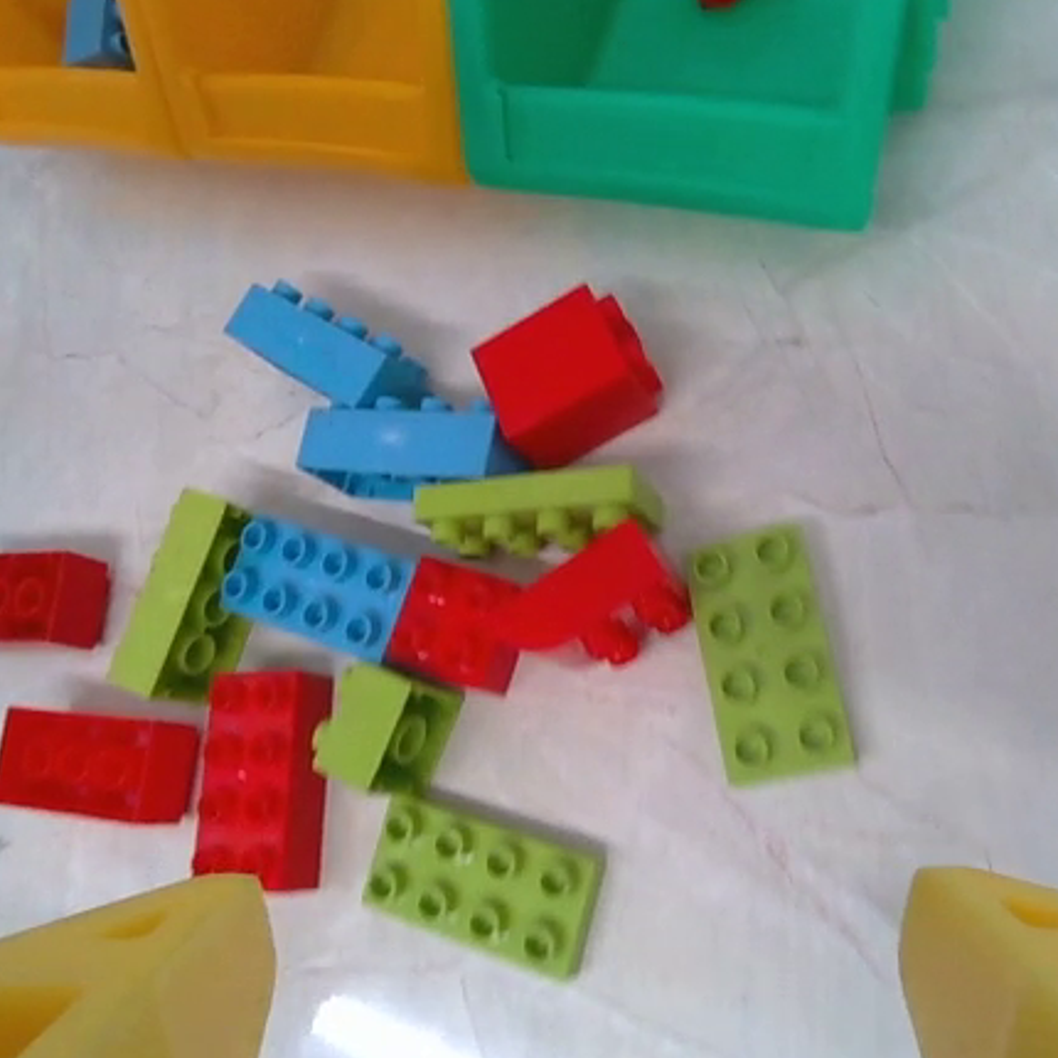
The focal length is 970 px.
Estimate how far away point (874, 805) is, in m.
0.237
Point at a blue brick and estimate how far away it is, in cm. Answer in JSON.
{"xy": [94, 13], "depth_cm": 37.8}
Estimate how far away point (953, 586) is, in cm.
24.3
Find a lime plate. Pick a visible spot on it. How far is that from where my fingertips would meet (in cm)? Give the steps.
Where the fingertips would meet: pixel (582, 921), depth ≈ 9.3 cm
Lime plate: pixel (485, 886), depth ≈ 25.8 cm
Forward = object depth − fingertip depth = 25.8 − 9.3 = 16.5 cm
Right of the fingertips ≈ -2.3 cm
Down from the fingertips ≈ 5.3 cm
Straight-line distance = √(forward² + right² + down²) = √(16.5² + (-2.3)² + 5.3²) = 17.5 cm
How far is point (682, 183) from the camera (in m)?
0.261
